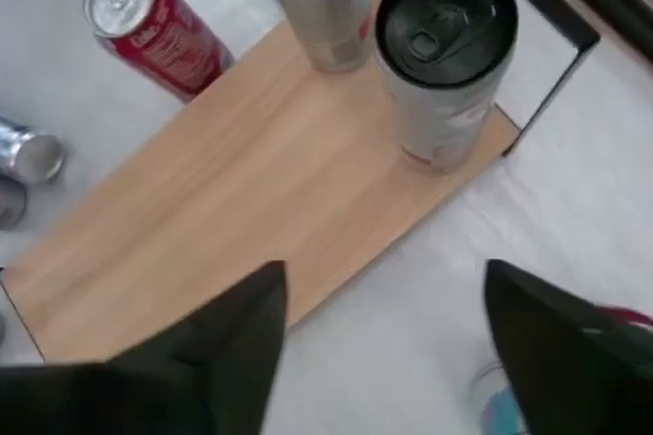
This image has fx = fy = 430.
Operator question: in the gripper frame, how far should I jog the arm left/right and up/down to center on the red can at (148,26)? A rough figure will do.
15 centimetres left, then 7 centimetres up
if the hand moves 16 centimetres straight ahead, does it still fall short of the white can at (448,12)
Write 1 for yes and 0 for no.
0
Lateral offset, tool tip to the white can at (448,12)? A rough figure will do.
3 centimetres right
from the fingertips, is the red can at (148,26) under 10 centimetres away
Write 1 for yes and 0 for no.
0
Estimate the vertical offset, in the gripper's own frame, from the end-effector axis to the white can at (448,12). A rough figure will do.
7 centimetres up
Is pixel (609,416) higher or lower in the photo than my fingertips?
lower
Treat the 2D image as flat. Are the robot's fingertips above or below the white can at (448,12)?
below
